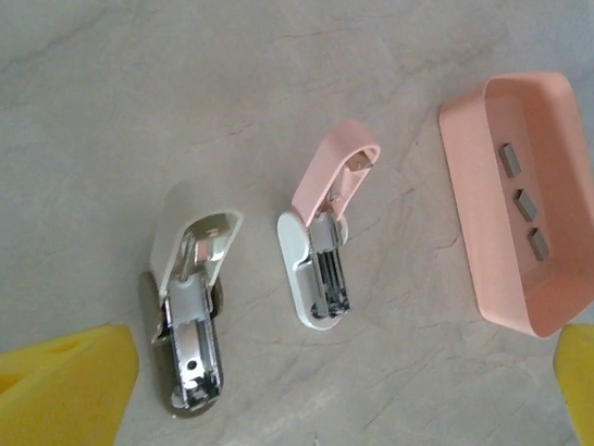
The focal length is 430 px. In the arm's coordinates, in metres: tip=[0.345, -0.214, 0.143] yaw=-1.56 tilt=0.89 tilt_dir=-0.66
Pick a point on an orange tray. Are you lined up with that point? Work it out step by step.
Orange tray: at (526, 111)
Going straight down, the gripper lands at: (189, 314)
Error right in the picture ≈ 0.286 m
Error up in the picture ≈ 0.154 m
Picture right, in the arm's axes = (cos(yaw), sin(yaw)) = (cos(-1.56), sin(-1.56)) = (0.011, -1.000)
Picture up, in the arm's axes = (-sin(yaw), cos(yaw)) = (1.000, 0.011)
Move = error right × picture right + error up × picture up = 0.286 × (0.011, -1.000) + 0.154 × (1.000, 0.011) = (0.157, -0.284) m
Target = tip + move = (0.345, -0.214) + (0.157, -0.284) = (0.502, -0.498) m
Distance to move = √(0.157² + (-0.284)²) = 0.325 m
Lined up (within 0.02 m)? 0.325 ≥ 0.02, so no
